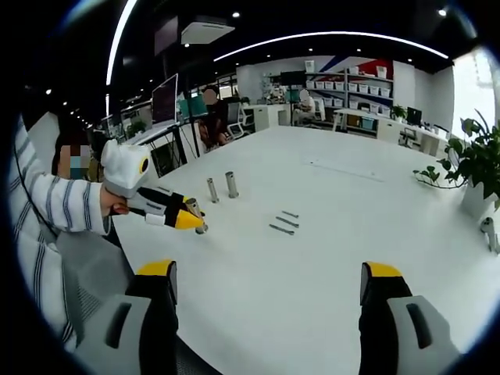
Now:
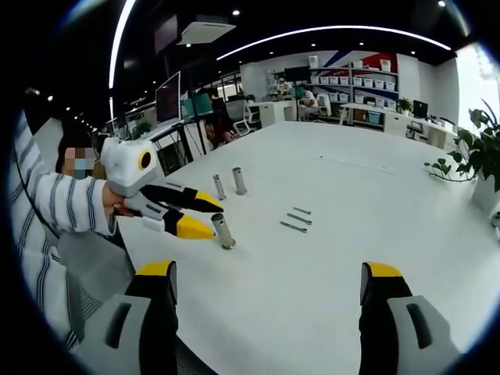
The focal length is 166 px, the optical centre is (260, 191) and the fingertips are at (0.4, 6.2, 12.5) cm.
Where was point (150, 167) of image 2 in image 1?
[146, 170]
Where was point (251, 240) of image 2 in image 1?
[242, 242]
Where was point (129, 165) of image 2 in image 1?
[131, 169]
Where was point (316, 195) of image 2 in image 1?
[305, 200]
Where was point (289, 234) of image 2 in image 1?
[278, 238]
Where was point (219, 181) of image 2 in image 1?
[212, 184]
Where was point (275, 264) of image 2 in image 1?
[264, 265]
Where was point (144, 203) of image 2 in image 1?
[145, 202]
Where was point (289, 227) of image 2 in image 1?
[278, 230]
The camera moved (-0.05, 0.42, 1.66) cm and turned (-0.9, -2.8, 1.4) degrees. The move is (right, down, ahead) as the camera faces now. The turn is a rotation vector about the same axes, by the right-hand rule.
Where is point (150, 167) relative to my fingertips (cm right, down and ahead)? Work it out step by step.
Same point in image 1: (146, 170)
Lens distortion: too large to triangulate
Depth ≈ 19.9 cm
Right of the camera ≈ -16.0 cm
Down from the camera ≈ -3.4 cm
From the fingertips = (right, down, depth) - fingertips = (-16.0, -3.4, 19.9) - (0.4, 6.2, 12.5) = (-16.4, -9.6, 7.4) cm
Is that point where the fingertips would close? no
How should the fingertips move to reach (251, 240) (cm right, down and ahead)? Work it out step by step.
Same point in image 1: (242, 242)
Lens distortion: small
Without the rotation = (242, 242) rotated by (0.9, 2.8, -1.4) degrees = (251, 239)
Shift in y = 239 - 240 = -1 px, too small to triangulate
Depth ≈ 27.5 cm
Right of the camera ≈ -1.7 cm
Down from the camera ≈ 8.4 cm
From the fingertips = (right, down, depth) - fingertips = (-1.7, 8.4, 27.5) - (0.4, 6.2, 12.5) = (-2.1, 2.2, 15.0) cm
Is that point where the fingertips would close? no
